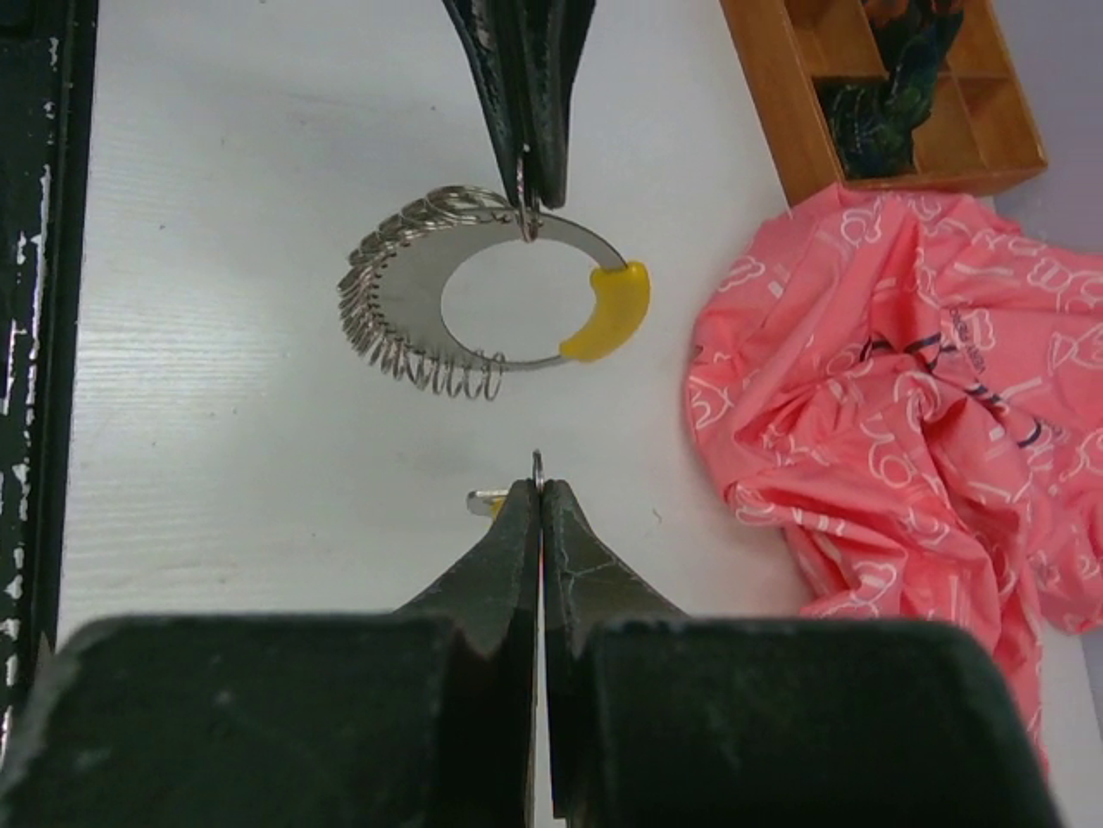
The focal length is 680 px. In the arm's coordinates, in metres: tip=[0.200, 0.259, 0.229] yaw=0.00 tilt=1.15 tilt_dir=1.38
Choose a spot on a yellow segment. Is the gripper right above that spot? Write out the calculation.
Yellow segment: pixel (607, 313)
Where the gripper would land: (376, 536)
Error right in the picture ≈ 0.037 m
Error up in the picture ≈ 0.061 m
Picture right, in the arm's axes = (cos(yaw), sin(yaw)) = (cos(0.00), sin(0.00)) = (1.000, 0.000)
Picture up, in the arm's axes = (-sin(yaw), cos(yaw)) = (0.000, 1.000)
Move = error right * picture right + error up * picture up = 0.037 * (1.000, 0.000) + 0.061 * (0.000, 1.000) = (0.037, 0.061) m
New position = tip + move = (0.200, 0.259) + (0.037, 0.061) = (0.237, 0.320) m
Length of the move = sqrt(0.037^2 + 0.061^2) = 0.071 m
Lined up (within 0.02 m)? 0.071 >= 0.02, so no
